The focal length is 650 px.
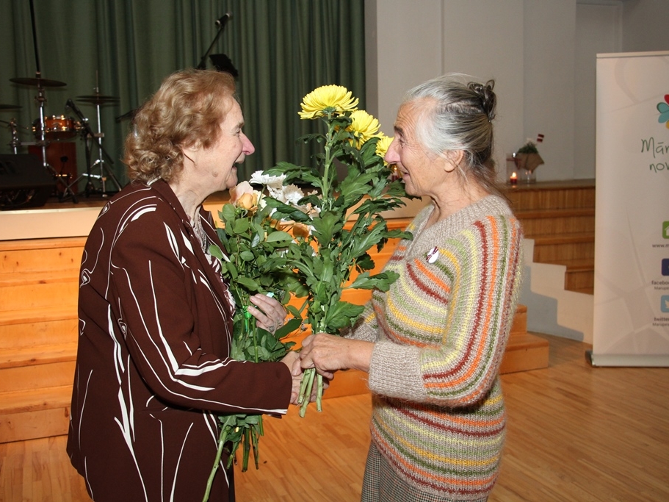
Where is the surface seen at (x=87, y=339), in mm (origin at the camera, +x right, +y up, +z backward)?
(-513, -184, -1353)

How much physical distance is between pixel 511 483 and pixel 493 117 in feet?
6.52

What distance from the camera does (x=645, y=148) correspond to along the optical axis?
4.27m

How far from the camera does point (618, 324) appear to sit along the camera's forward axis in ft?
14.4

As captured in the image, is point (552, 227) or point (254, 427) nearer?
point (254, 427)

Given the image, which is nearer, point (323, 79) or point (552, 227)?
point (552, 227)

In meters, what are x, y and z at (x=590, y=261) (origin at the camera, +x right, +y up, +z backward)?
(2.22, -0.09, -5.69)

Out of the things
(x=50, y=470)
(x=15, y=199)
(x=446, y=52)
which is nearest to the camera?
(x=50, y=470)

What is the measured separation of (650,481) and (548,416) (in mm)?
770

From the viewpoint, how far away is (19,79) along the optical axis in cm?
634

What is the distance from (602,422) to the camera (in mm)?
3558

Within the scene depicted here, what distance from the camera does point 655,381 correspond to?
416cm

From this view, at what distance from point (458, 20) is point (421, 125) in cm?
678

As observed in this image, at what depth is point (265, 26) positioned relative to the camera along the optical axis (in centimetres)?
770

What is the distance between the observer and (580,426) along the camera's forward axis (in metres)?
3.50

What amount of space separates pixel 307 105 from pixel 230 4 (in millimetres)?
6725

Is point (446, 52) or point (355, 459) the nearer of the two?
point (355, 459)

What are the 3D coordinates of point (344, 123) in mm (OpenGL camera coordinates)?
(22, 278, -1427)

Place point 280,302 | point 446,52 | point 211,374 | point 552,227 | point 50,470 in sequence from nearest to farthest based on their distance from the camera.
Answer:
point 211,374 → point 280,302 → point 50,470 → point 552,227 → point 446,52

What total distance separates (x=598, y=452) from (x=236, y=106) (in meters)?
2.62

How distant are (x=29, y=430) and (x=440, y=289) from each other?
2.77 metres

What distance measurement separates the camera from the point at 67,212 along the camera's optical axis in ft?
14.3

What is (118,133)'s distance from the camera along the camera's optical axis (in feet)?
24.4
